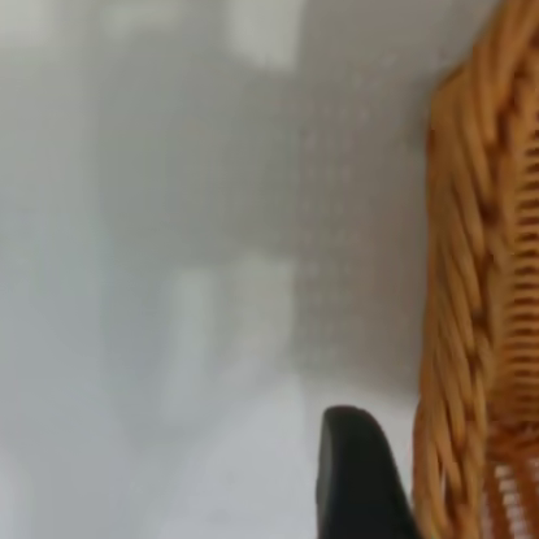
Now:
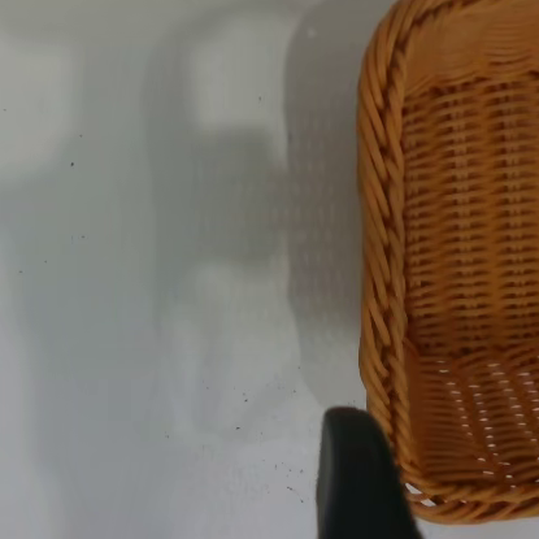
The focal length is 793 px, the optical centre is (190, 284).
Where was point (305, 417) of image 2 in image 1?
[302, 489]
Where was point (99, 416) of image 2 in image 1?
[31, 490]
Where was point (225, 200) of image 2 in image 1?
[208, 214]
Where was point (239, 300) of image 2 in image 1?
[223, 346]
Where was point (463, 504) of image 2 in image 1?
out of view
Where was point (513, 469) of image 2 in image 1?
out of view
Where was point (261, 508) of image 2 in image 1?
out of view
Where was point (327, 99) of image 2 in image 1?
[359, 76]
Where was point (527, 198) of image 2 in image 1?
out of view
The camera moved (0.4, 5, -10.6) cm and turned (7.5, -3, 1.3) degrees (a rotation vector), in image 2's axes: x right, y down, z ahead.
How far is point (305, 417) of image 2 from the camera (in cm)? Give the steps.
Same point in image 1: (302, 489)
Lens distortion: small
With the camera's turn undone = (302, 489) rotated by (-7.5, 3, -1.3) degrees = (357, 604)
Parallax in y = 604 - 417 = 187 px
Pixels from centre = 604 - 284 = 320 px
Depth = (focal length * move down - pixels from centre * move ahead) / parallax = (793 * 5 - 320 * (-10.6)) / 187 = (3965 - (-3392)) / 187 = 7357 / 187 = 39.3 cm
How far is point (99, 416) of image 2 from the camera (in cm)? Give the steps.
Same point in image 1: (31, 490)
Lens distortion: small
With the camera's turn undone = (31, 490) rotated by (-7.5, 3, -1.3) degrees = (74, 606)
Parallax in y = 606 - 416 = 190 px
Pixels from centre = 606 - 284 = 322 px
Depth = (focal length * move down - pixels from centre * move ahead) / parallax = (793 * 5 - 322 * (-10.6)) / 190 = (3965 - (-3413.2)) / 190 = 7378.2 / 190 = 38.8 cm
